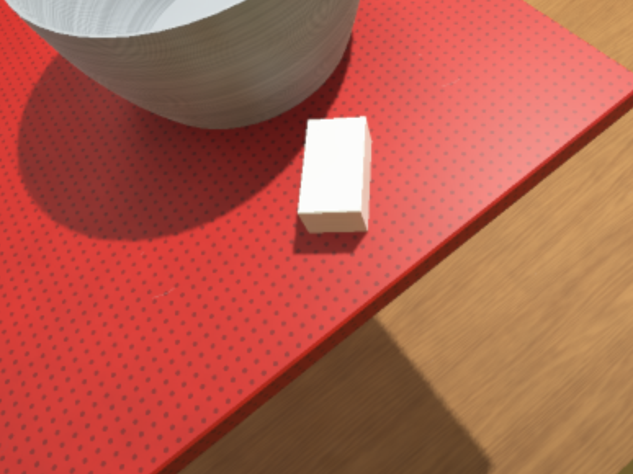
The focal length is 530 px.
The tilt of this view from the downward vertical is 28°.
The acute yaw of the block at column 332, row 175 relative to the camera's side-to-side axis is 85°.
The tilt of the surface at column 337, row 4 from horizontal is 80°.
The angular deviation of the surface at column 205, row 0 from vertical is 90°.
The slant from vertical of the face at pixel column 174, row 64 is 5°.
